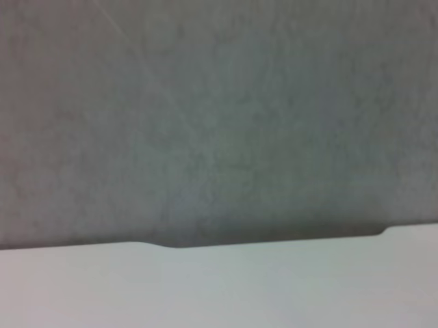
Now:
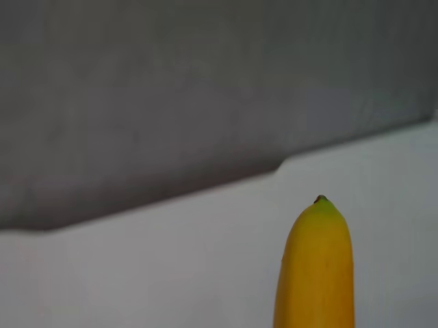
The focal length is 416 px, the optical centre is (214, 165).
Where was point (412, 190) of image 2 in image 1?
out of view
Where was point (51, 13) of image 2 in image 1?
[213, 61]
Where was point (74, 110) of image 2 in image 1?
[213, 143]
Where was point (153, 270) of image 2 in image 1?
[270, 289]
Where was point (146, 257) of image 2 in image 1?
[263, 278]
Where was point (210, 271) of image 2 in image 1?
[325, 299]
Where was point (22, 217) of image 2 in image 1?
[153, 233]
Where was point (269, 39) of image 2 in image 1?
[382, 103]
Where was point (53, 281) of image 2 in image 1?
[182, 283]
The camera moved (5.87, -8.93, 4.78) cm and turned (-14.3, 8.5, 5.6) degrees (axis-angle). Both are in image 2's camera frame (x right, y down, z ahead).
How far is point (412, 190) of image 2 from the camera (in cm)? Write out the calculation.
In image 1: out of view, so can't triangulate
Depth ≈ 58.0 cm
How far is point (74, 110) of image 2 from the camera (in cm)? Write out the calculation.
In image 1: (213, 143)
Lens distortion: small
Corrected for the turn = (213, 143) rotated by (14.3, -8.5, -5.6) degrees = (141, 38)
Parallax in y = 38 - 110 = -72 px
Pixels from centre = 38 - 165 = -127 px
Depth = (focal length * move down - pixels from centre * move ahead) / parallax = (416 * (-8.93) - (-127) * 4.78) / (-72) = (-3714.88 - (-607.06)) / (-72) = -3107.82 / (-72) = 43.2 cm
